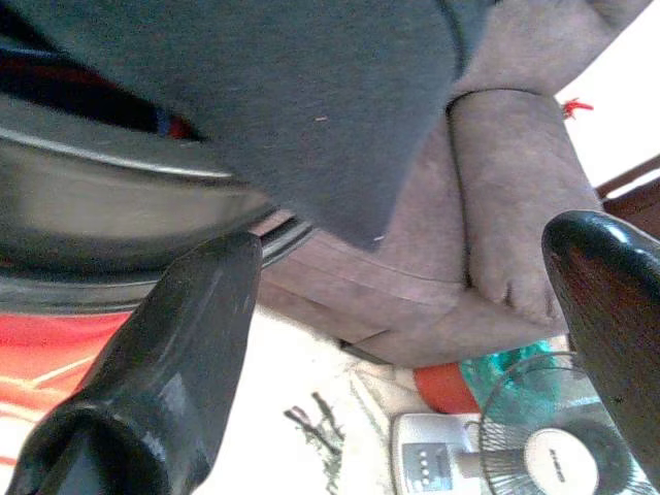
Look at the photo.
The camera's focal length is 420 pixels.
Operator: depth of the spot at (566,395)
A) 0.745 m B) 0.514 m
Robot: A
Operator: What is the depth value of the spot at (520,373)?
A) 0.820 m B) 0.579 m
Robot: A
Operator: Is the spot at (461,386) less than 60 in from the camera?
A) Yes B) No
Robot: A
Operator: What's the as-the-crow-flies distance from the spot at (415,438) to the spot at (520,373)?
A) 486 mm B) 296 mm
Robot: B
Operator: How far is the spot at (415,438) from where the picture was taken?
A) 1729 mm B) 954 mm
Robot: B
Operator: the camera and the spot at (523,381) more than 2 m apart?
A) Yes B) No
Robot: B
